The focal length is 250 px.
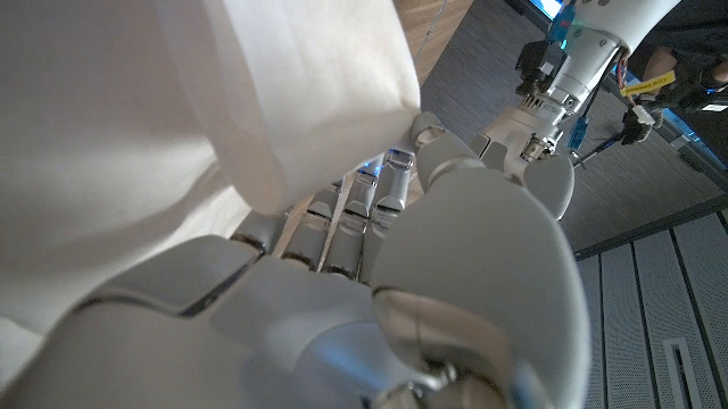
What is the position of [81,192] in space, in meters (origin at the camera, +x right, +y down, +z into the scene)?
(-0.120, -0.008, 0.105)

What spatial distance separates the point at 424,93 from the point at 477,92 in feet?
1.219

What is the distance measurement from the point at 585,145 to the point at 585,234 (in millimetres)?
626

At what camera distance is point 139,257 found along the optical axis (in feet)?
0.486

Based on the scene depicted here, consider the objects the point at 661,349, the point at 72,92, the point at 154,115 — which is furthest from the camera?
the point at 661,349

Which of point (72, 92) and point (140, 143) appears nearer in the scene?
point (72, 92)

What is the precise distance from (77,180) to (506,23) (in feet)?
6.389

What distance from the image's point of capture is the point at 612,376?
125.2 centimetres

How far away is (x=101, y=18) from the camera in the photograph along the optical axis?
7.7 cm

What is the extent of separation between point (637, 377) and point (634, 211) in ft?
3.036

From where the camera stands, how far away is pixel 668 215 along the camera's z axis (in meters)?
1.504

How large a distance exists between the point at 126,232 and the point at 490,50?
1947 millimetres

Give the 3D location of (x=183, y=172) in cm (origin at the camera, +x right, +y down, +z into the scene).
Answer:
(-10.0, -2.1, 13.7)

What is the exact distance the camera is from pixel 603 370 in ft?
4.260

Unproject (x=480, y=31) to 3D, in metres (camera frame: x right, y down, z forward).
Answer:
(0.690, -1.042, 1.561)

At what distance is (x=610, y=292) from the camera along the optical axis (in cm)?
155.5

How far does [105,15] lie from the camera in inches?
3.04

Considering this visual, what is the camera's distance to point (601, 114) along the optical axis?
1443 mm

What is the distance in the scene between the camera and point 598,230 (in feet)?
5.740

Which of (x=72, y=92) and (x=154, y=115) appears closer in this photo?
(x=72, y=92)

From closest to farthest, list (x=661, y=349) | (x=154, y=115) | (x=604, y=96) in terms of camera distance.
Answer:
(x=154, y=115), (x=661, y=349), (x=604, y=96)

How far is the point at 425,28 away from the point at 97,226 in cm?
48.9
